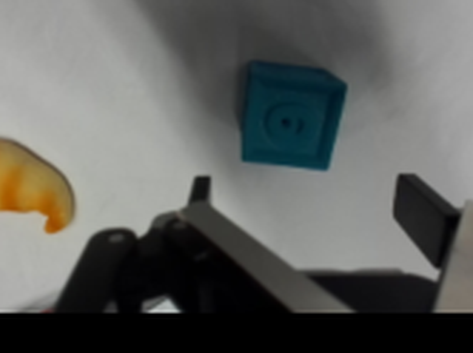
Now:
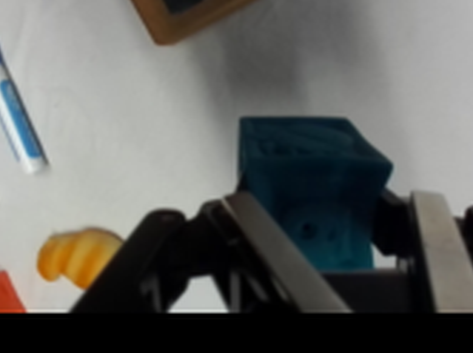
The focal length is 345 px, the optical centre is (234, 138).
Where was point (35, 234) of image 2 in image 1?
out of view
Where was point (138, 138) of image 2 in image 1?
[3, 5]
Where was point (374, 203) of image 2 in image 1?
moved
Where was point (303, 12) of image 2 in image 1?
out of view
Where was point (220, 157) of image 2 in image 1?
[113, 14]
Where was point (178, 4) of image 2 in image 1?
out of view
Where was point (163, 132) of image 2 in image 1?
out of view
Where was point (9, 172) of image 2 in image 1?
out of view
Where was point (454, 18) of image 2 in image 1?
out of view
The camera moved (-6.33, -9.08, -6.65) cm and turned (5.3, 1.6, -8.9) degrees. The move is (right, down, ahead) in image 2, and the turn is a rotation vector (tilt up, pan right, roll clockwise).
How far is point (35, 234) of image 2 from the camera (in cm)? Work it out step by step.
Match in image 1: out of view, so can't triangulate
Depth ≈ 32.7 cm
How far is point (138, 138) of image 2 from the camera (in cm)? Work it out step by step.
Match in image 1: (3, 5)
Lens distortion: small
Corrected for the turn = (3, 5) rotated by (-5.3, -1.6, 8.9) degrees = (18, 5)
Parallax in y = 5 − 138 = -133 px
Pixels from centre = 5 − 138 = -133 px
Depth = (focal length × move down − pixels from centre × move ahead) ÷ parallax = (345 × (-9.08) − (-133) × (-6.65)) ÷ (-133) = (-3132.6 − 884.45) ÷ (-133) = -4017.05 ÷ (-133) = 30.2 cm
